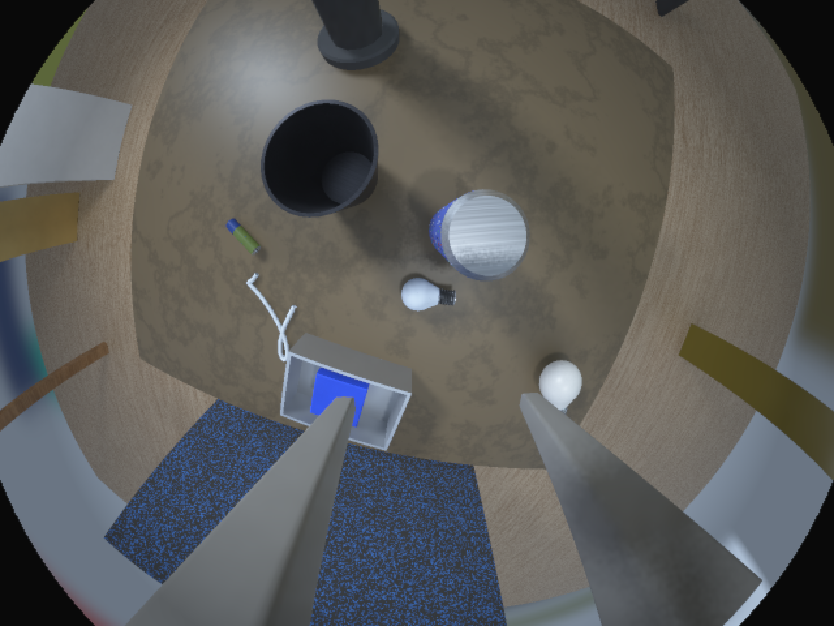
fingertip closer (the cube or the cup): the cube
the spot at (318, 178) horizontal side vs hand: left
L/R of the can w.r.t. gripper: right
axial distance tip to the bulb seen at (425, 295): 16.0 cm
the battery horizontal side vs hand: left
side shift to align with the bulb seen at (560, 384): right 15.2 cm
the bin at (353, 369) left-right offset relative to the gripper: left 7.3 cm
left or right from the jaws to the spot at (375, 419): left
